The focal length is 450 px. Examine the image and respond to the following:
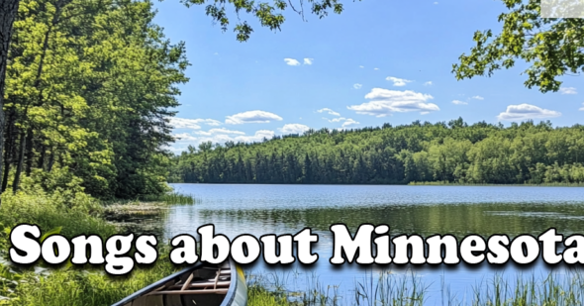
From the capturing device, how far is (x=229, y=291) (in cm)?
534

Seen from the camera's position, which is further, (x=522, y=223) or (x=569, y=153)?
(x=569, y=153)

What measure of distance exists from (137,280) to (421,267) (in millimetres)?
5967

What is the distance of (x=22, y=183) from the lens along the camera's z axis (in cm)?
1555

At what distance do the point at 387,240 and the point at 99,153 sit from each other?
13.6 metres

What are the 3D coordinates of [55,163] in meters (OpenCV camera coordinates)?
(-11.01, 0.49, 21.13)

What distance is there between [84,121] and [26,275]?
14.9 m

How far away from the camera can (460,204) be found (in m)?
30.9

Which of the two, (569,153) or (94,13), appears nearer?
(94,13)

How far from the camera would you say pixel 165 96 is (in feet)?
92.5

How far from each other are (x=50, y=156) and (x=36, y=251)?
14.2 meters

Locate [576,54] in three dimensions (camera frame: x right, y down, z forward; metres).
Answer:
(4.48, -1.54, 6.90)

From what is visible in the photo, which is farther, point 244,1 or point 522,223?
point 522,223

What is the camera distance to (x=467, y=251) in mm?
10280

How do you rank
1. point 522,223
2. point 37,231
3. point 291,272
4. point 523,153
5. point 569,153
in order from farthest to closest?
point 523,153 → point 569,153 → point 522,223 → point 291,272 → point 37,231

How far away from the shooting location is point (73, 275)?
6.70 m

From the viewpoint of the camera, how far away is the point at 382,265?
29.0 feet

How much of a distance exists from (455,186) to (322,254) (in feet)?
234

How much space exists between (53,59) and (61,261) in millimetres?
6898

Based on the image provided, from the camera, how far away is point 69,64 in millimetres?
12288

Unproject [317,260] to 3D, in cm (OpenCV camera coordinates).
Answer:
(61, 257, 1079)

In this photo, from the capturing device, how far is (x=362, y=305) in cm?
725

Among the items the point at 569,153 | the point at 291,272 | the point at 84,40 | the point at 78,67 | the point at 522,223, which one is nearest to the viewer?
the point at 291,272
